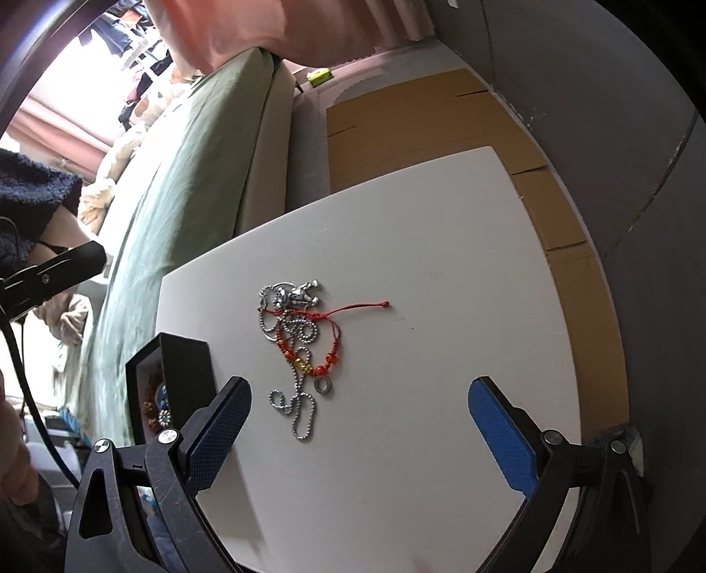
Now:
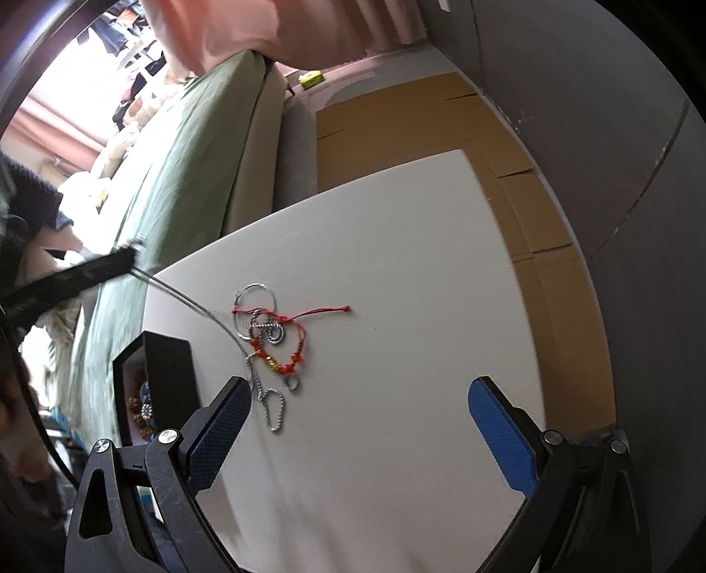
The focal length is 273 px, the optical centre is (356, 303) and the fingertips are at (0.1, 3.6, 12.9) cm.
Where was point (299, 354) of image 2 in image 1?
[334, 354]
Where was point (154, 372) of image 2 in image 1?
[171, 375]
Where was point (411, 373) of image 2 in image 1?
[450, 373]
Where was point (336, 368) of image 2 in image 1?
[372, 368]
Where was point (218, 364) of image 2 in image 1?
[239, 366]
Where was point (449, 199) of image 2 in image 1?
[480, 196]
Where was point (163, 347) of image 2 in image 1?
[180, 349]
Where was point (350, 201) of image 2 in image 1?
[377, 197]
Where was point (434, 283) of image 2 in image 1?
[470, 281]
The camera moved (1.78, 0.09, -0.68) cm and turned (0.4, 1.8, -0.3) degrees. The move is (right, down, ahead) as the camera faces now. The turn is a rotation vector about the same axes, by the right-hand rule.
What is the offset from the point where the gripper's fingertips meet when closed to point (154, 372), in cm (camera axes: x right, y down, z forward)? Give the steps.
In image 1: (171, 375)
Lens distortion: too large to triangulate
Depth ≈ 18.9 cm
Right of the camera ≈ -18.1 cm
Down from the camera ≈ 6.2 cm
From the fingertips = (right, down, depth) - fingertips = (-18.1, 6.2, 18.9) - (0.1, 3.6, 12.9) = (-18.2, 2.6, 6.0) cm
Between the fingers? no
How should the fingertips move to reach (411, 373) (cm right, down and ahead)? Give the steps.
In image 1: (450, 373)
Lens distortion: too large to triangulate
Depth ≈ 16.3 cm
Right of the camera ≈ 3.4 cm
Down from the camera ≈ 4.4 cm
From the fingertips = (right, down, depth) - fingertips = (3.4, 4.4, 16.3) - (0.1, 3.6, 12.9) = (3.3, 0.8, 3.4) cm
Between the fingers? no
